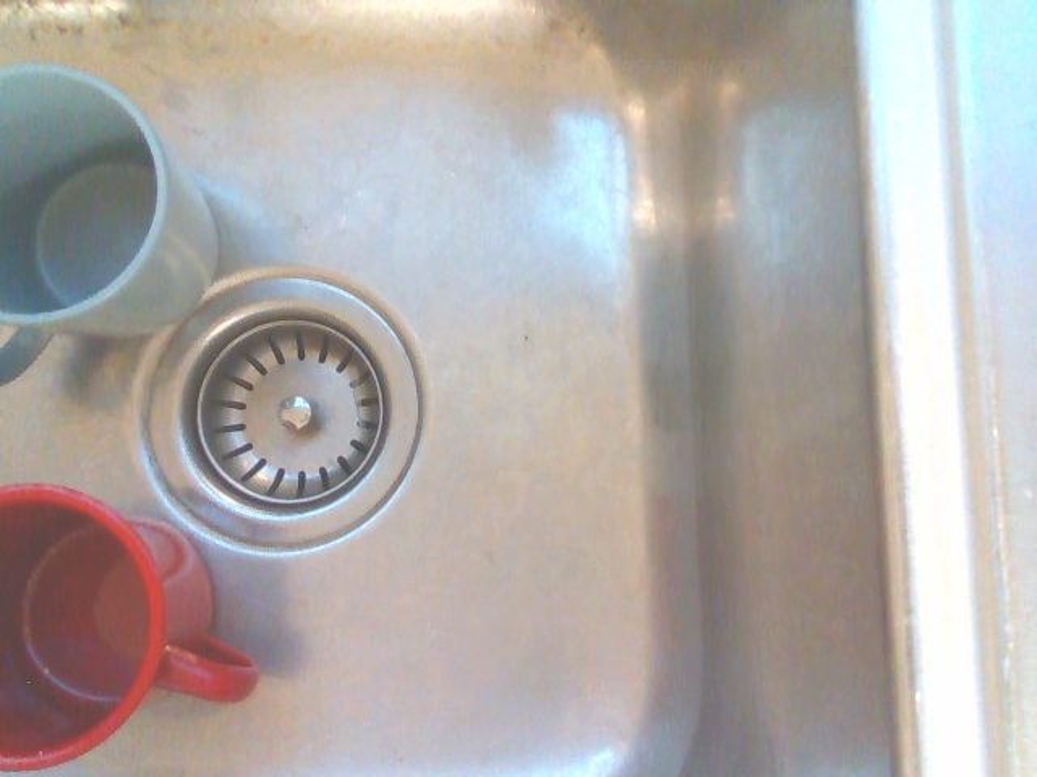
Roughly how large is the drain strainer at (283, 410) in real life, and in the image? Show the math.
Actual span ≈ 7.9 cm
Edge pixels: (199, 397), (382, 427)
Apparent span = √((382 − 199)² + (427 − 397)²) = 185 px
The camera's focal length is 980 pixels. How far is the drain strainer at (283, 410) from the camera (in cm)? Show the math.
Depth = focal length × actual span / apparent span = 980 × 7.9 / 185 = 41.8 cm
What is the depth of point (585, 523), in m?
0.40
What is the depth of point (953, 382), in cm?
20.3
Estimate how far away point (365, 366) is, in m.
0.42
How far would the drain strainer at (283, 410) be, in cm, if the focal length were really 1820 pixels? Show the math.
Depth = focal length × actual span / apparent span = 1820 × 7.9 / 185 = 77.7 cm
